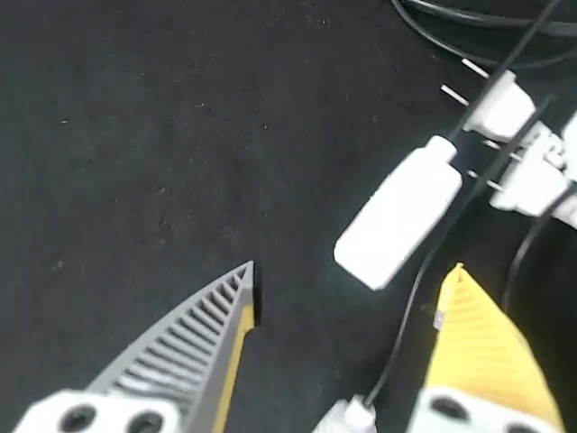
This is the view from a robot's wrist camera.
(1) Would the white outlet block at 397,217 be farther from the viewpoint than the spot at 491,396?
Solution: yes
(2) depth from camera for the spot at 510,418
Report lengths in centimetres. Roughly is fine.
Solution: Approximately 6 centimetres.
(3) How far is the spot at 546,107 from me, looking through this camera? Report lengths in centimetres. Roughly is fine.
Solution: That's 15 centimetres.
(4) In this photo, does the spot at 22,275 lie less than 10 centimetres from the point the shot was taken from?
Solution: no
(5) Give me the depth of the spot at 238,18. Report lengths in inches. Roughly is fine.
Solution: Depth: 7 inches.
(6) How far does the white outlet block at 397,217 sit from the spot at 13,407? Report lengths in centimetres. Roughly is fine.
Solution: approx 20 centimetres
